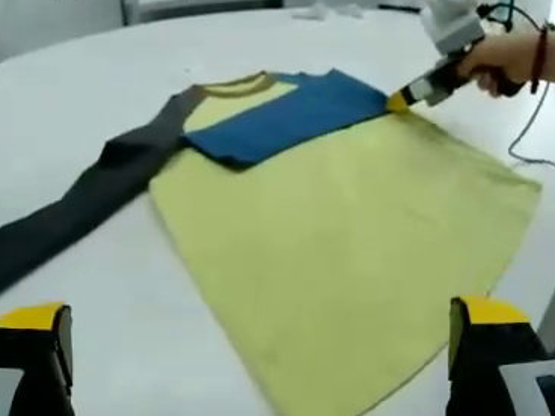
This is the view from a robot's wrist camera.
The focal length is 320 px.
The point at (318, 201) and the shirt at (353, 250): which is further from the camera? Answer in a sentence. My answer is the point at (318, 201).
How far away does the point at (410, 199) sit from the point where this was shot, in meters? Tell me briefly. Approximately 0.28 m.
how far is it the shirt at (353, 250) to the point at (484, 238)
Use meters. Tell me briefly. approx 0.13 m
At what distance from the camera does the point at (368, 183) appear, in meters? Answer in a sentence. That's 0.29 m.
Could you estimate how far the point at (33, 276) is from the camera, in meters? Tell me briefly. Roughly 0.19 m from the viewpoint.
Estimate depth: the point at (417, 100). Use meters. Answer in a sentence. It's 0.36 m away.
